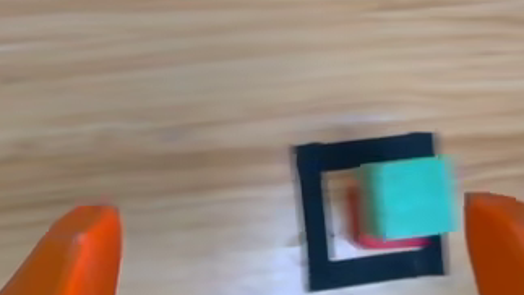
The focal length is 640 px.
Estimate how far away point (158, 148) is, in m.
0.439
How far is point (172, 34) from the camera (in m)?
0.438
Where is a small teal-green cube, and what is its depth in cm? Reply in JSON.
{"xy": [409, 195], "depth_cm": 36.7}
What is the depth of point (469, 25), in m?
0.448
